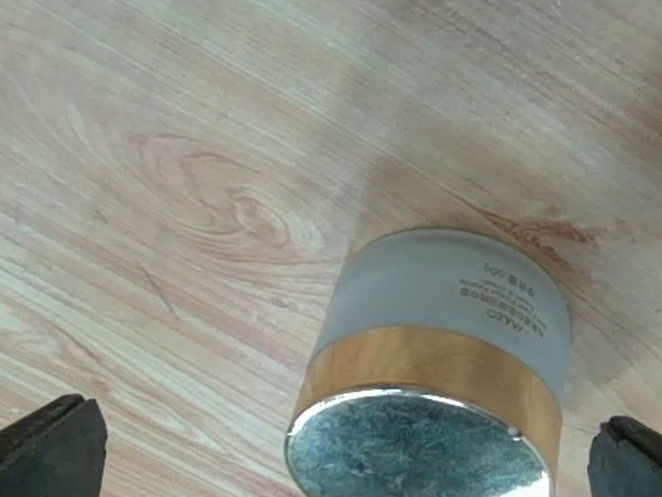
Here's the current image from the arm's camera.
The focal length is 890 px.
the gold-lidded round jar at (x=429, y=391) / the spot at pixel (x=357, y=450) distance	2cm.
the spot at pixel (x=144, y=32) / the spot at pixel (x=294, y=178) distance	4cm.
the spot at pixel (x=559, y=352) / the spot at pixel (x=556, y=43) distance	6cm.
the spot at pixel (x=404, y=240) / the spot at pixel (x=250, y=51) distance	5cm.
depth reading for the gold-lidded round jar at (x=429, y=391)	16cm.
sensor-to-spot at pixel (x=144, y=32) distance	18cm.
